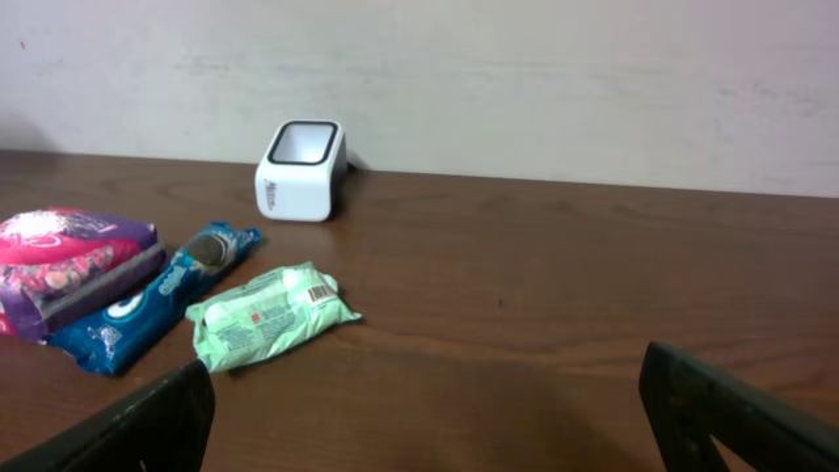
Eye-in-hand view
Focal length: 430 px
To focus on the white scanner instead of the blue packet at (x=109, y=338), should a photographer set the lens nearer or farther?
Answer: farther
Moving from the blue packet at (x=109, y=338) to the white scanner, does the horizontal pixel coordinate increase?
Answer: yes
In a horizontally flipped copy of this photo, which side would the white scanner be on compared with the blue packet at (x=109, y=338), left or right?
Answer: left
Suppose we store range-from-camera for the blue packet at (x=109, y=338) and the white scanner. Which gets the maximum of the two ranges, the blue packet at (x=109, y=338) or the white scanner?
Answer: the white scanner
